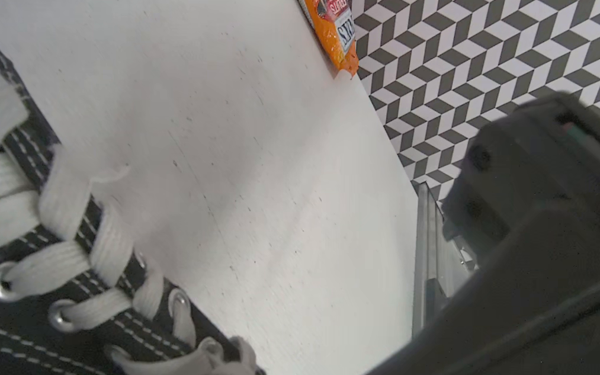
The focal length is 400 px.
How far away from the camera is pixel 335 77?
1.585 ft

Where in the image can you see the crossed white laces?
(70, 213)

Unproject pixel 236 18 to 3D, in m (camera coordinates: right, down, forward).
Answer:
(-0.050, -0.122, 0.310)

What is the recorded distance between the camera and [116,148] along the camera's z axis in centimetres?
16.5

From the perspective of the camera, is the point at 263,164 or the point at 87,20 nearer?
the point at 87,20

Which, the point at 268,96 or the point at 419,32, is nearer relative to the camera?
the point at 268,96

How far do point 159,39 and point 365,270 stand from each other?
252 millimetres

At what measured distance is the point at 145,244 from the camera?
0.162 meters

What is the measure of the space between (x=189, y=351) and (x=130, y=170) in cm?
9.2

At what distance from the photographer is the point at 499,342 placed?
88mm

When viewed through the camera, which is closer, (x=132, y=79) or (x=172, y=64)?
(x=132, y=79)

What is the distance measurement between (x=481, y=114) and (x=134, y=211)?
56.4 centimetres

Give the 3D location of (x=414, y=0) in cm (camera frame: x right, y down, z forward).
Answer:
(14.1, -22.3, 55.3)

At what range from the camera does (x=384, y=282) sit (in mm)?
402

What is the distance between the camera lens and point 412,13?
56.0 centimetres

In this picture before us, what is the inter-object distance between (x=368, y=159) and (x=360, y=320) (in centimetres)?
21.4

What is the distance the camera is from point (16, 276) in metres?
0.083

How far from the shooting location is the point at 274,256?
0.250m
